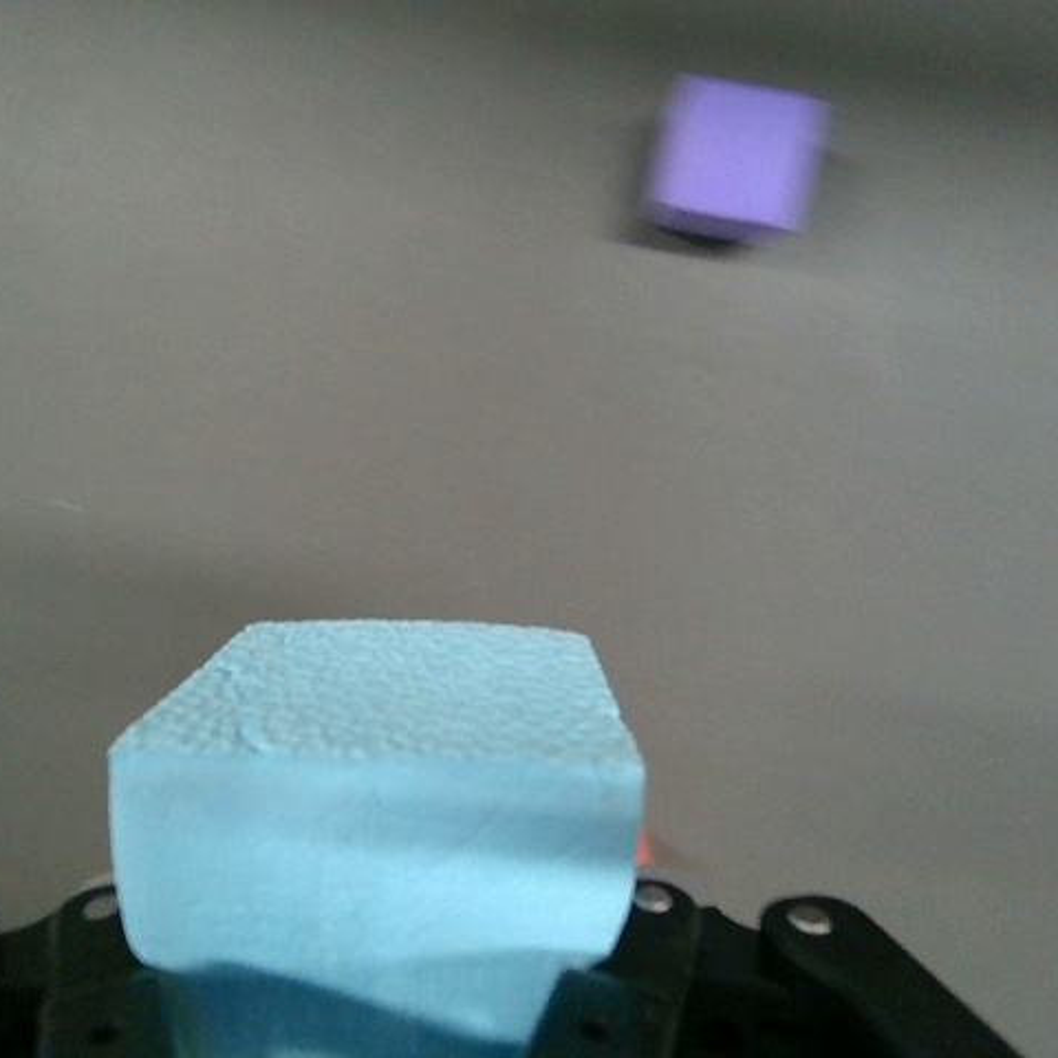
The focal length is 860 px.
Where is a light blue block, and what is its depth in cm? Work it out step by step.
Location: (378, 816)
Edges: (113, 838), (633, 838)
Span in pixels = 633 - 113 = 520 px
True span: about 6.0 cm
Depth = focal length * true span / span in pixels = 860 * 6.0 / 520 = 9.9 cm
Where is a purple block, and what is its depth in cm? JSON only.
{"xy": [735, 170], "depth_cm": 40.8}
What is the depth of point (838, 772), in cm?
51.8
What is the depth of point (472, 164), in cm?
47.5
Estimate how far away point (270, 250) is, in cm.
49.4
